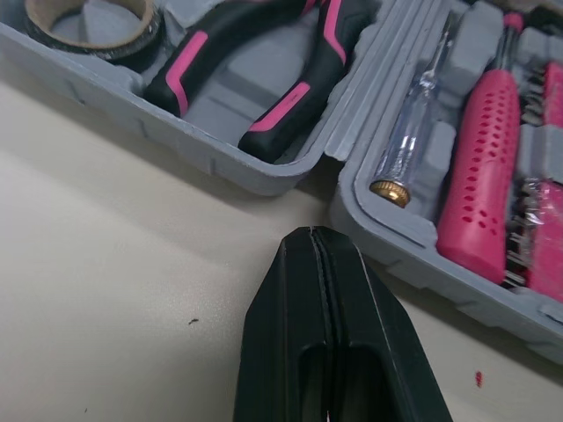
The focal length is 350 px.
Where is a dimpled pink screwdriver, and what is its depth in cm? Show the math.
Location: (484, 167)
Edge pixels: (455, 143), (517, 149)
Apparent size = √((517 - 455)² + (149 - 143)²) = 62 px
True size ≈ 2.2 cm
Depth = focal length × true size / apparent size = 350 × 2.2 / 62 = 12.4 cm
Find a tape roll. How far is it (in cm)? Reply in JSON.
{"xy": [92, 20], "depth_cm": 11.3}
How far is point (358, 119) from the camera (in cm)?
11.1
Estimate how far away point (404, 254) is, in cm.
9.4
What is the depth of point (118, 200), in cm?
10.1
